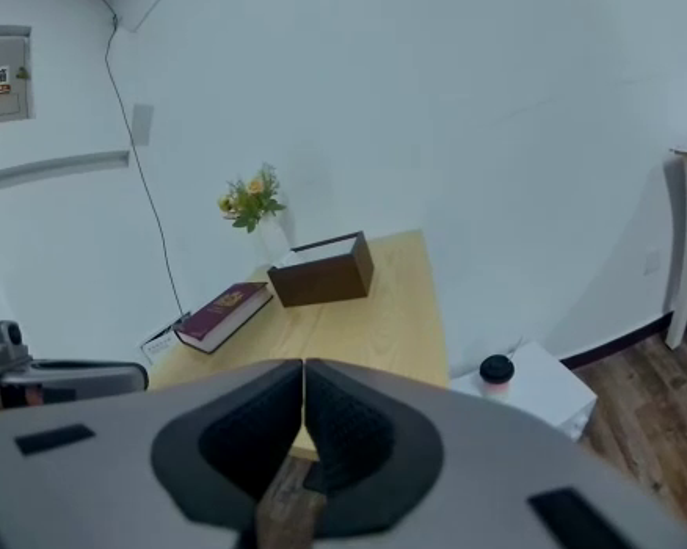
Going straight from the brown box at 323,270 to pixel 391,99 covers 49.9 centimeters.
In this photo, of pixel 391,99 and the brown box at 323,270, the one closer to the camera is the brown box at 323,270.
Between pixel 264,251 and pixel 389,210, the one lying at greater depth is pixel 264,251.
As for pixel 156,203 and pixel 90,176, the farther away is pixel 156,203.
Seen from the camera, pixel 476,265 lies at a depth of 68.3 centimeters.
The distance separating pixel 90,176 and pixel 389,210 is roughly 121.5 centimeters.
